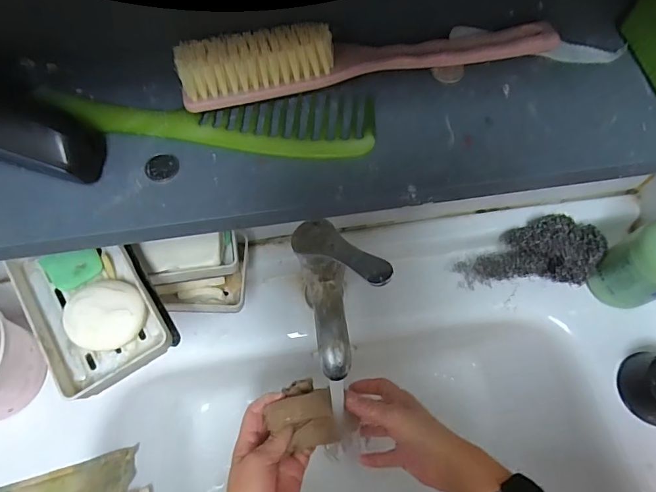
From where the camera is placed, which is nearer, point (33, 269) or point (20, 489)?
point (33, 269)

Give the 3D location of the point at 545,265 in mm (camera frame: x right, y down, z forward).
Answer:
(254, 22, 507)

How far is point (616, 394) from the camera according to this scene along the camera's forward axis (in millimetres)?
497

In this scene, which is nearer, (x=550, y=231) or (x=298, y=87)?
(x=298, y=87)

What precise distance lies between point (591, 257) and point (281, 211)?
42.6 centimetres

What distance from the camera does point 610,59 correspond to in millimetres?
275

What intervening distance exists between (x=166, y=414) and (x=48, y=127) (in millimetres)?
453

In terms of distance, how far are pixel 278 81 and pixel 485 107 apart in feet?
0.408

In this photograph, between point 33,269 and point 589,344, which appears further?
point 589,344

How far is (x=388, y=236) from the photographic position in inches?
21.11

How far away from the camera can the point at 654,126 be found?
25.3 centimetres

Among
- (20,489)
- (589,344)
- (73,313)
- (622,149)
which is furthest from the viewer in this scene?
(589,344)

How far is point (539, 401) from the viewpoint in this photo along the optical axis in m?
0.537

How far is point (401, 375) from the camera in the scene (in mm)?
600

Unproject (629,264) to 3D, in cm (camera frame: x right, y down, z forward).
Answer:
(32.3, 2.0, 46.5)

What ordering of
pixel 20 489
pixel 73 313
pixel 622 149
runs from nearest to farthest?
1. pixel 622 149
2. pixel 73 313
3. pixel 20 489

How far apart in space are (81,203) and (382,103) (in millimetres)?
180

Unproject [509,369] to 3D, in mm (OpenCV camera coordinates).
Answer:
(233, 158, 558)

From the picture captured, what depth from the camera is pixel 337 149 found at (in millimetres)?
247

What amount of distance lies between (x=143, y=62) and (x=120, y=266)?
158 millimetres

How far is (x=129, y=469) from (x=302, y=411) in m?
0.237

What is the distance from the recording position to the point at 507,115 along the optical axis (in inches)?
10.15

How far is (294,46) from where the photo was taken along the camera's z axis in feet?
0.778
